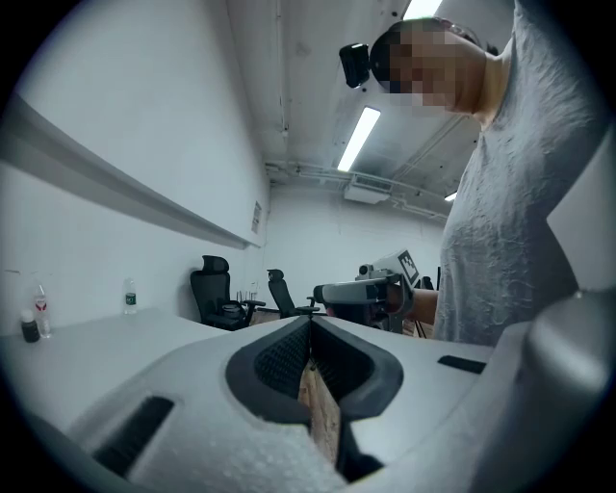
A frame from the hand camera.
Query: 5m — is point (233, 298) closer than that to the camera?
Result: yes
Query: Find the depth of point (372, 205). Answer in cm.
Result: Roughly 363.4cm.
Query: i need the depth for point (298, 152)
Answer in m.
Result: About 2.537m from the camera.
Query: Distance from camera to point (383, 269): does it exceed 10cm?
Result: yes
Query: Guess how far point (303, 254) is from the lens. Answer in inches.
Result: Maybe 132.9in.
